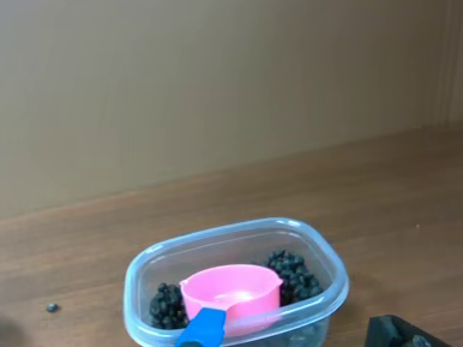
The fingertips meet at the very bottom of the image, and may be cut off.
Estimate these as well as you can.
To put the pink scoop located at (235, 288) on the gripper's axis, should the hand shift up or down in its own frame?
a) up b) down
b) down
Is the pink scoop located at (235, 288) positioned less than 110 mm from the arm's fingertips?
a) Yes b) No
b) No
